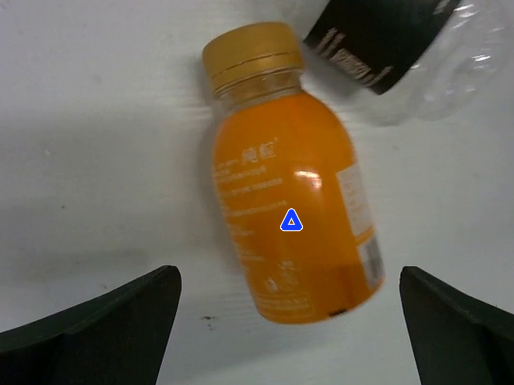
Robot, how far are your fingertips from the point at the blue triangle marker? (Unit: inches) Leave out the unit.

0.9

